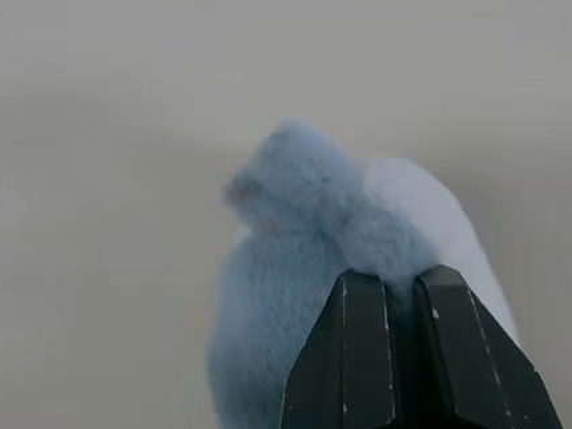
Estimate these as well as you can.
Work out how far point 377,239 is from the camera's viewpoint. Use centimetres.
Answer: 8.6
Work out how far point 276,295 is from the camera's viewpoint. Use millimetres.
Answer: 96
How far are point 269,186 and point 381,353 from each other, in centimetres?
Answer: 4.1
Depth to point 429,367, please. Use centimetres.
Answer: 6.8
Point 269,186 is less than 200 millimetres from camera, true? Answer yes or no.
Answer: Yes
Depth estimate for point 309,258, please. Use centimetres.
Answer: 9.4
